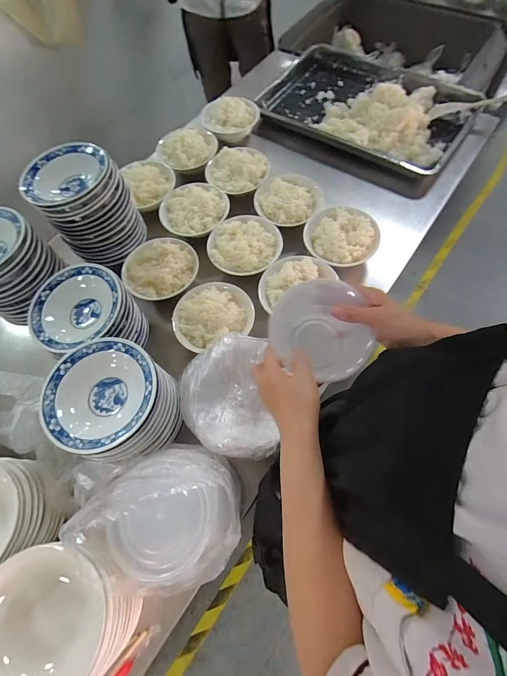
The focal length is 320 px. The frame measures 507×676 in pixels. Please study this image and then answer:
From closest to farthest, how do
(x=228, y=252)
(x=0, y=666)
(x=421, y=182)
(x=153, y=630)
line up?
(x=0, y=666), (x=153, y=630), (x=228, y=252), (x=421, y=182)

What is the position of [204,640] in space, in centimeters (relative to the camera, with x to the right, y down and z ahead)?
(-17.8, 111.2, 115.2)

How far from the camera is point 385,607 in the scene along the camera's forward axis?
0.19 meters

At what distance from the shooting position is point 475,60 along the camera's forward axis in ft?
3.93

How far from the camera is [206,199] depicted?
0.80m

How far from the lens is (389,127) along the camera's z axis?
2.950ft

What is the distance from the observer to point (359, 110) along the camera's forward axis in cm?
98.0

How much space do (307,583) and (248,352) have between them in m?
0.34

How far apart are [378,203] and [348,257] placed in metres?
0.29

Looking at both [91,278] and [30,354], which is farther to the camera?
[30,354]

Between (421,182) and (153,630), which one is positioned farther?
(421,182)

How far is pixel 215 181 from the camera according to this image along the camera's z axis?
85.4cm

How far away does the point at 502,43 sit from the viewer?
121.6 cm

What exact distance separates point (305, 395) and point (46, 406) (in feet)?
1.27

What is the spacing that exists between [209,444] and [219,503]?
0.08 m

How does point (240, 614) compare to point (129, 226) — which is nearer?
point (129, 226)

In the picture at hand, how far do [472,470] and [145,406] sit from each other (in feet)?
1.33

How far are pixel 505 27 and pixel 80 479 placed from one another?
2039mm

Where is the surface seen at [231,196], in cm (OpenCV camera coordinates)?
(-5.5, -36.7, 83.5)

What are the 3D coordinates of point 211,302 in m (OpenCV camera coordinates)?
(-0.086, -0.074, 0.669)

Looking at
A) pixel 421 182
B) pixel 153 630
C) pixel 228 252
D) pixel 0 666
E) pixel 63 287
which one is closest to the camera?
pixel 0 666

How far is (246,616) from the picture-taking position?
118.0cm

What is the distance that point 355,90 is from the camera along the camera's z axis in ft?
3.48
